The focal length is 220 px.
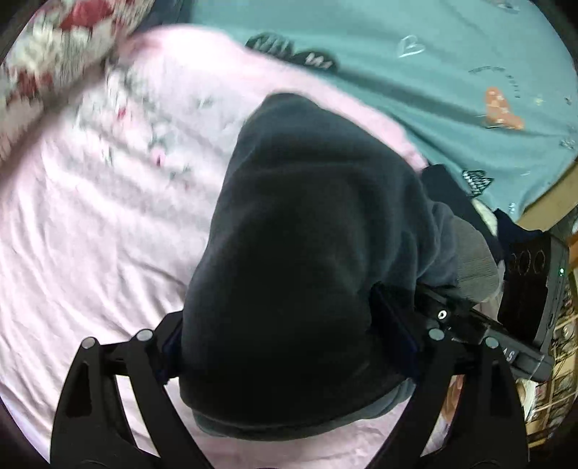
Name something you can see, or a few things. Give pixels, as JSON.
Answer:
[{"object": "teal blanket", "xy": [434, 54]}, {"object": "pale pink sheet", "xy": [90, 235]}]

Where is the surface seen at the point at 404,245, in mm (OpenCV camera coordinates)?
(54, 7, 94)

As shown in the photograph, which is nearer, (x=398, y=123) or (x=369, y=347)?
(x=369, y=347)

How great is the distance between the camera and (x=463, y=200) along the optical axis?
29.1cm

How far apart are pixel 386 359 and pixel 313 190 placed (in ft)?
0.248

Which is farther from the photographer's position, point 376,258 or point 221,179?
point 221,179

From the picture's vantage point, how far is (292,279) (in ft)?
0.249

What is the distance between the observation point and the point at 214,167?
0.618 ft

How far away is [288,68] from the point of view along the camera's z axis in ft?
0.909

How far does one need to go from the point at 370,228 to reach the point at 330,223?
0.020 meters

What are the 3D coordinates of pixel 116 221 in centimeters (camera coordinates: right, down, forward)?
(-13.1, -0.6, 13.0)

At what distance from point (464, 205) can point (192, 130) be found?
0.409m

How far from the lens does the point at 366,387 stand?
0.228 feet

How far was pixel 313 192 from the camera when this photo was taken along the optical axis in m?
0.079

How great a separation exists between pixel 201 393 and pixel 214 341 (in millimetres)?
25

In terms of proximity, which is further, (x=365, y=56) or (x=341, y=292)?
(x=365, y=56)

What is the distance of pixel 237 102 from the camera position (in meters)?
0.235

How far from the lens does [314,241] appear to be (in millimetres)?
80
